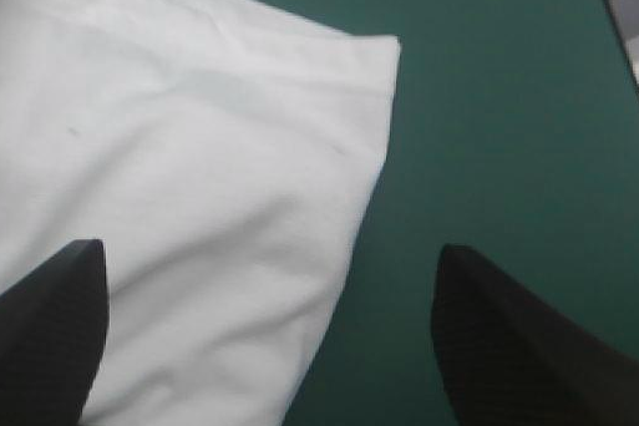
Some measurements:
For the fingertips to be even with the white cloth at 117,130, the arm must advance 12.2 cm.
The left/right gap between the gripper fingers and the white cloth at 117,130 measures 5.9 cm left.
